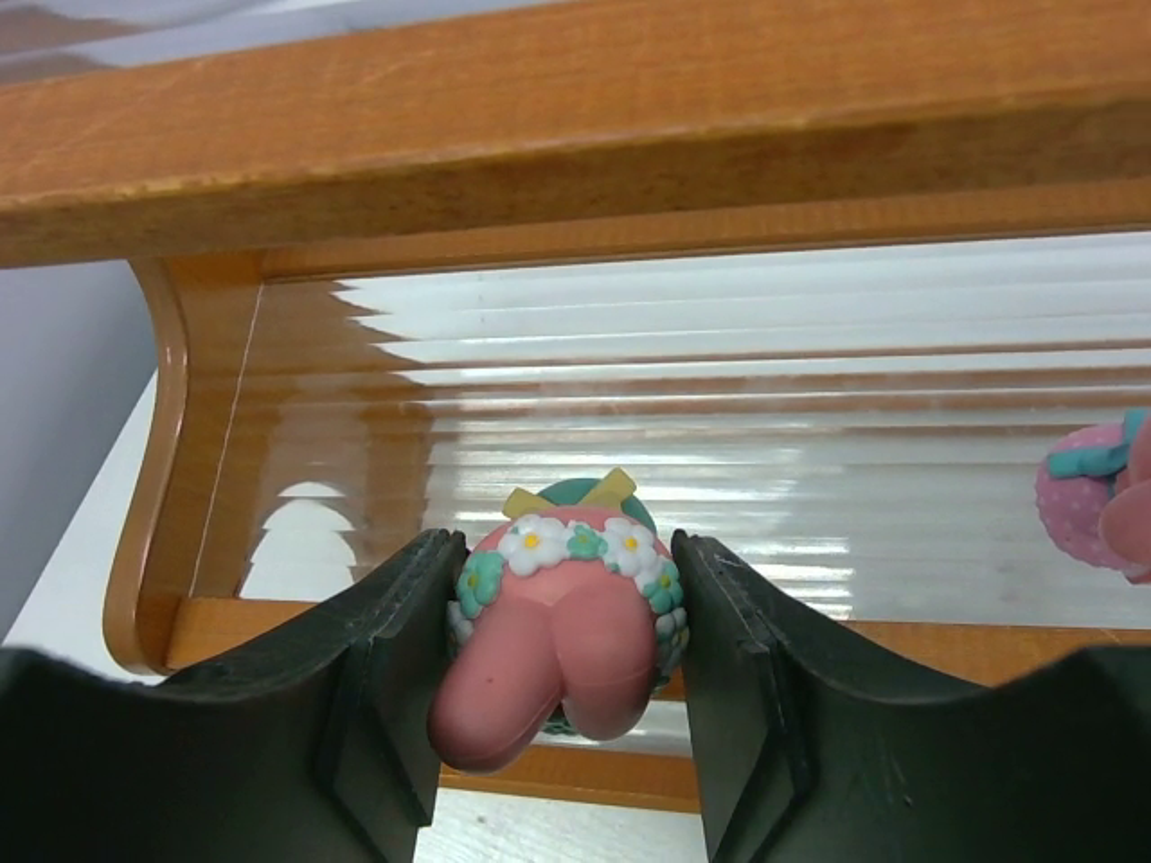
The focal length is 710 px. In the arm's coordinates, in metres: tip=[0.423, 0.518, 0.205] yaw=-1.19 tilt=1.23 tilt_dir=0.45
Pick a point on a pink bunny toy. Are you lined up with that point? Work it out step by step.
Pink bunny toy: at (1092, 484)
Spot straight below the gripper: (557, 518)
Error right in the picture ≈ 0.113 m
Error up in the picture ≈ 0.007 m
Picture right, in the arm's axes = (cos(yaw), sin(yaw)) = (cos(-1.19), sin(-1.19)) = (0.372, -0.928)
Picture up, in the arm's axes = (-sin(yaw), cos(yaw)) = (0.928, 0.372)
Move = error right * picture right + error up * picture up = 0.113 * (0.372, -0.928) + 0.007 * (0.928, 0.372) = (0.049, -0.102) m
New position = tip + move = (0.423, 0.518) + (0.049, -0.102) = (0.472, 0.416) m
Length of the move = sqrt(0.049^2 + (-0.102)^2) = 0.113 m
Lined up (within 0.02 m)? 0.113 >= 0.02, so no
